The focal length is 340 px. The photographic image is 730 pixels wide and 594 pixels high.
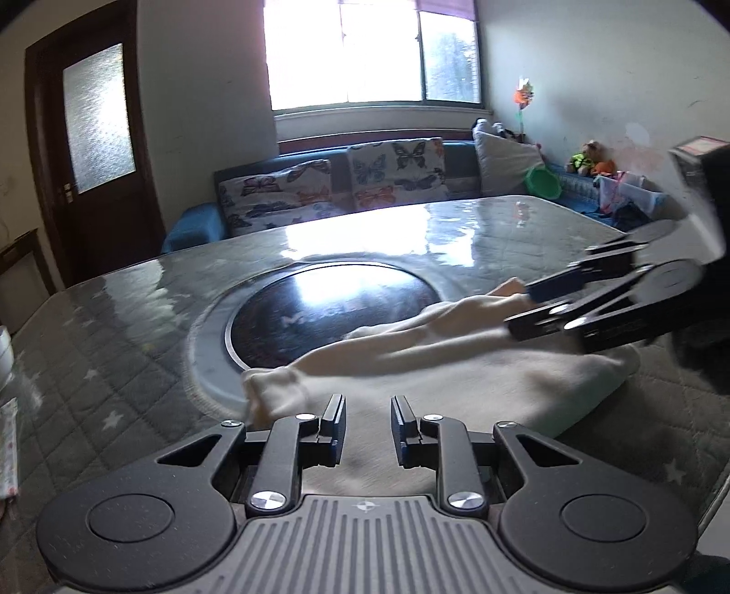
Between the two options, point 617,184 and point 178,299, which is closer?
point 178,299

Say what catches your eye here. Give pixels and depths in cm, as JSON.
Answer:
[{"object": "black round cooktop", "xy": [333, 306], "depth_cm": 36.2}, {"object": "table", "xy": [114, 343], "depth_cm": 33.0}, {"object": "cream garment", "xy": [456, 370], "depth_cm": 23.2}]

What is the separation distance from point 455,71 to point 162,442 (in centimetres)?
353.1

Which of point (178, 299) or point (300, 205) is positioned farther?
point (300, 205)

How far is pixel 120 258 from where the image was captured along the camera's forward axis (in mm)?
1813

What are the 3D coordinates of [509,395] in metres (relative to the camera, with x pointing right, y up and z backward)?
(0.091, -0.047, -0.200)

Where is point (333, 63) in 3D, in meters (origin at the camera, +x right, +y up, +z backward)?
(-0.277, 2.124, -2.183)

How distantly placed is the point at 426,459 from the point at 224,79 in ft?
7.113

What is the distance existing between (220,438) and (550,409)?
18.3 centimetres

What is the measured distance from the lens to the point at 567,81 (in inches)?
68.89

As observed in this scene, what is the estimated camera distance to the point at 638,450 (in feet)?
0.550

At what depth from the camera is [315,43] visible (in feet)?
6.678

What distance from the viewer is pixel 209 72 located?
1.407 meters

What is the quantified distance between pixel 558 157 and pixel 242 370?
2851 mm

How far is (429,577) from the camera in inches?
1.55

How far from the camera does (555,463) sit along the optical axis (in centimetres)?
7.5

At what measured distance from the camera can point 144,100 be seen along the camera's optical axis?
132.2 cm

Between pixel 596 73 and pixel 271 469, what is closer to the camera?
pixel 271 469
